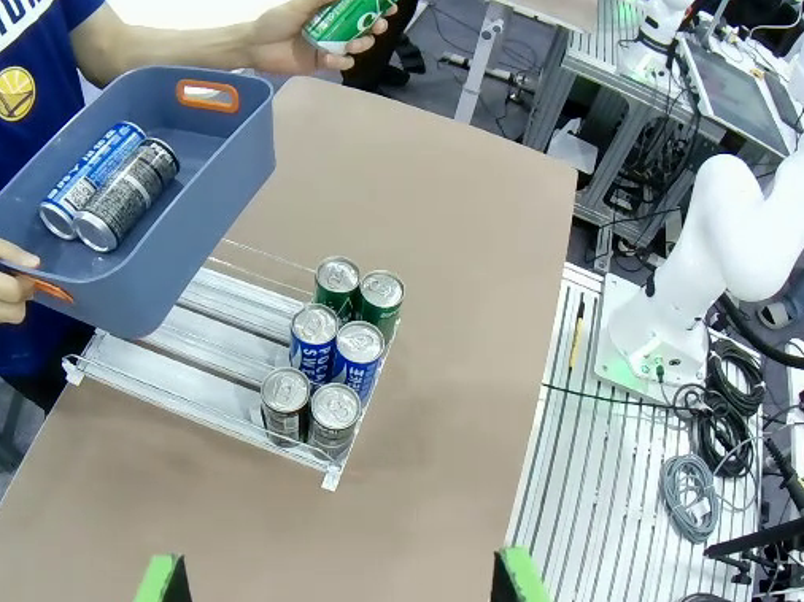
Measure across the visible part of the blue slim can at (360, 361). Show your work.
Real size ~ 4.8 cm
Edge pixels: (335, 355), (378, 366)
Size in the image = sqrt((378 - 335)**2 + (366 - 355)**2) = 44 px
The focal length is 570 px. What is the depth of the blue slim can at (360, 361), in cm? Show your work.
Distance = focal length * real size / size in the image = 570 * 4.8 / 44 = 62.2 cm
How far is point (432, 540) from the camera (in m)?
0.66
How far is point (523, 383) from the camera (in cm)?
76.7
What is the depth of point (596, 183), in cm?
188.5
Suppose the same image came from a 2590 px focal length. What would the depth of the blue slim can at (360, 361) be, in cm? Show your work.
Distance = focal length * real size / size in the image = 2590 * 4.8 / 44 = 282.5 cm
